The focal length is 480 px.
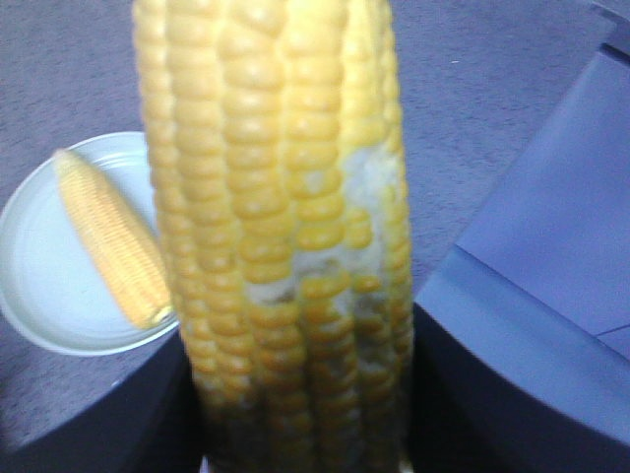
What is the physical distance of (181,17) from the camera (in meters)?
0.074

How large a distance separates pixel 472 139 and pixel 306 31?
439mm

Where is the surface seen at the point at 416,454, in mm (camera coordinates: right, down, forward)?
(23, 47, 99)

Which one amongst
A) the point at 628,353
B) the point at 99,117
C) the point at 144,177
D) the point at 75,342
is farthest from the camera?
the point at 628,353

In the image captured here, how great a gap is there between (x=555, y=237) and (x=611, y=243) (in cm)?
10.1

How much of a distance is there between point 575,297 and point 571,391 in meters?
0.253

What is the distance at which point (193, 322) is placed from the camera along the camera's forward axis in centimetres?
9.0

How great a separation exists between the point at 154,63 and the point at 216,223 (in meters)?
0.028

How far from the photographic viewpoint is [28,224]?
41.3 cm

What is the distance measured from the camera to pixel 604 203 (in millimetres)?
777

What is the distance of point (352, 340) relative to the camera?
3.42 inches

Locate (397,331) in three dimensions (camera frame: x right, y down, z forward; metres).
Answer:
(0.018, 0.021, 0.092)

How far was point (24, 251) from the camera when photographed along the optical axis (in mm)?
404

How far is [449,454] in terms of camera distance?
8.2cm

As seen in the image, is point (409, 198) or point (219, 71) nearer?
point (219, 71)

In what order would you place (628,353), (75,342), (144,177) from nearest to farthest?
(75,342) < (144,177) < (628,353)

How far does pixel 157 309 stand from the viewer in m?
0.359

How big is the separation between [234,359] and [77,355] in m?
0.346

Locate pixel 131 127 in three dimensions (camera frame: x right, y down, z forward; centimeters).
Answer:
(-16.6, -8.9, 47.1)

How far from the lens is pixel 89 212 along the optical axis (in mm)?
382

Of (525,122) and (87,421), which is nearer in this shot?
(87,421)

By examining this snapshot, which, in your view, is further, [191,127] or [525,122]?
[525,122]

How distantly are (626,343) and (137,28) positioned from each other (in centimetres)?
124.0
